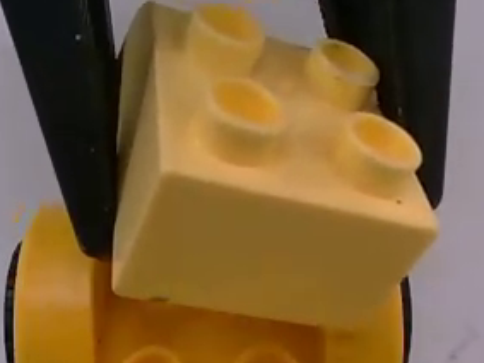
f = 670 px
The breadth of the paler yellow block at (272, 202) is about 0.03 m.
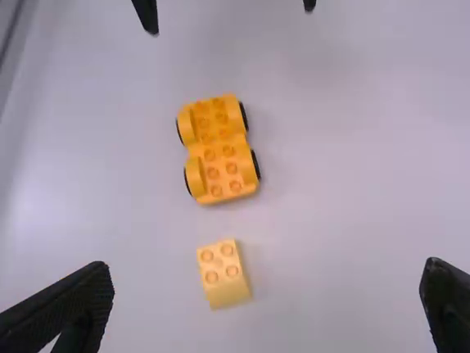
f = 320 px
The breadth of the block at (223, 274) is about 0.03 m.
